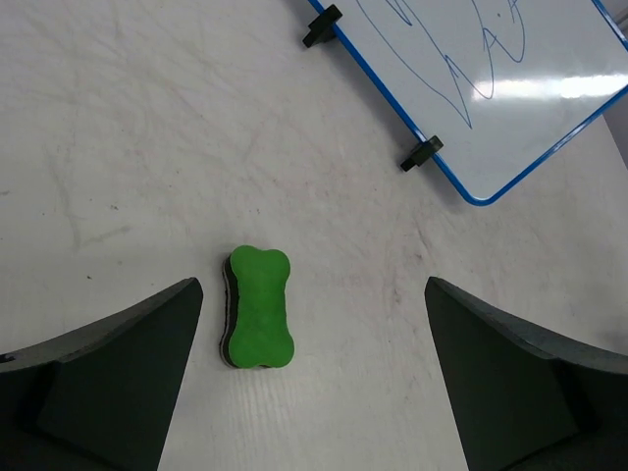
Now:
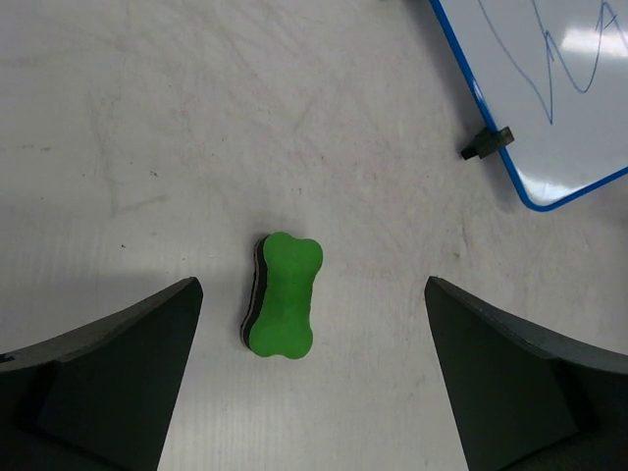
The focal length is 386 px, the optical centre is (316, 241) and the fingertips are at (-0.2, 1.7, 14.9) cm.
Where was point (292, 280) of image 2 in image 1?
[263, 289]
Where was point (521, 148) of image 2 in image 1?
[451, 152]
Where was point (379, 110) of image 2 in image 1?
[319, 137]
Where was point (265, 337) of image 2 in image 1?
[245, 346]
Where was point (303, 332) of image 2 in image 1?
[283, 338]
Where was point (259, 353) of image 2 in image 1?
[242, 366]
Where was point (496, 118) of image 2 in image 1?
[423, 130]
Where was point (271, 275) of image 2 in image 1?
[242, 285]
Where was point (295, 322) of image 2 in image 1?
[274, 329]
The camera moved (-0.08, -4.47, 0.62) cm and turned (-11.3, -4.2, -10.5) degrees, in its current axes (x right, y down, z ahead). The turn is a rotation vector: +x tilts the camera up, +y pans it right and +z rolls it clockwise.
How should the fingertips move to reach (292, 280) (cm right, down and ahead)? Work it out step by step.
Match in image 1: (263, 289)
Lens distortion: small
Corrected for the turn = (263, 289) rotated by (11.3, 4.2, 10.5) degrees = (291, 205)
Disparity in y = 205 − 280 = -75 px
Pixels from centre = 205 − 241 = -36 px
Depth = (focal length × move down − pixels from centre × move ahead) / disparity = (386 × (-4.47) − (-36) × 0.62) / (-75) = (-1725.42 − (-22.32)) / (-75) = -1703.1 / (-75) = 22.7 cm
Right of the camera = (x − centre x) × depth / focal length = (292 − 316) × 22.7 / 386 = -1.4 cm
Down from the camera = (y − centre y) × depth / focal length = (280 − 241) × 22.7 / 386 = 2.3 cm
Offset = (right, down, depth) − fingertips = (-1.4, 2.3, 22.7) − (-0.2, 1.7, 14.9) = (-1.2, 0.6, 7.8) cm
Between the fingers? no
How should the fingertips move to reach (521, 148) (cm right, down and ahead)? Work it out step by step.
Match in image 1: (451, 152)
Lens distortion: small
Corrected for the turn = (451, 152) rotated by (11.3, 4.2, 10.5) degrees = (516, 95)
Disparity in y = 95 − 148 = -53 px
Pixels from centre = 95 − 241 = -146 px
Depth = (focal length × move down − pixels from centre × move ahead) / disparity = (386 × (-4.47) − (-146) × 0.62) / (-53) = (-1725.42 − (-90.52)) / (-53) = -1634.9 / (-53) = 30.8 cm
Right of the camera ≈ 16.5 cm
Down from the camera ≈ -7.5 cm
Offset = (right, down, depth) − fingertips = (16.5, -7.5, 30.8) − (-0.2, 1.7, 14.9) = (16.7, -9.2, 15.9) cm
Between the fingers? no
